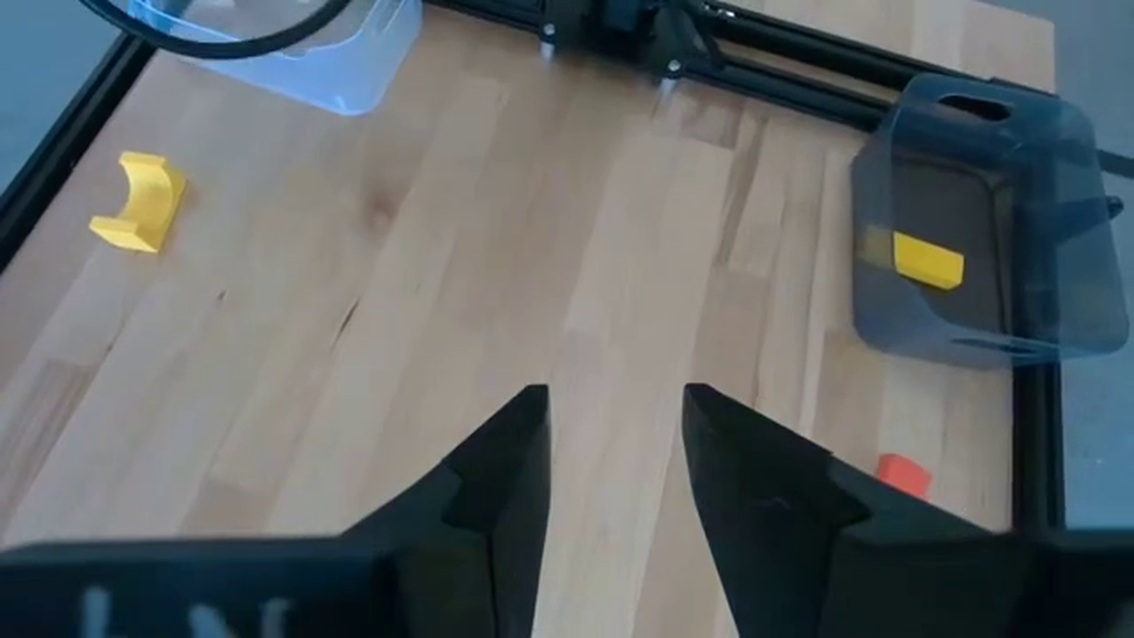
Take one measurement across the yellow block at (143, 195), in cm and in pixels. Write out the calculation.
Actual size ≈ 6.8 cm
Endpoints: (120, 247), (161, 156)
Size in the image = sqrt((161 - 120)^2 + (247 - 156)^2) = 100 px
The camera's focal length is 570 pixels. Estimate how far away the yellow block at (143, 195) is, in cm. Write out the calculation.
Distance from the camera = focal length * actual size / size in the image = 570 * 6.8 / 100 = 38.8 cm
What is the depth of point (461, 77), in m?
0.47
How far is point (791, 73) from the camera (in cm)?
48.3
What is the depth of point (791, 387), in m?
0.41
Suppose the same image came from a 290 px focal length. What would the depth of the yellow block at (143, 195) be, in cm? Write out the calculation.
Distance from the camera = focal length * actual size / size in the image = 290 * 6.8 / 100 = 19.7 cm
